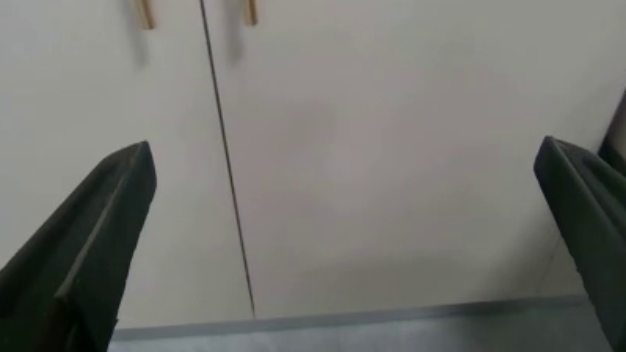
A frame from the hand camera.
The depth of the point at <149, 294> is 0.56 metres.
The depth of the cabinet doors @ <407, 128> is 0.45 metres.
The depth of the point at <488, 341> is 0.74 metres.
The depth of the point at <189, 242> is 0.51 metres.
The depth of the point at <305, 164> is 0.46 metres.
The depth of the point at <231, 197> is 0.48 metres.
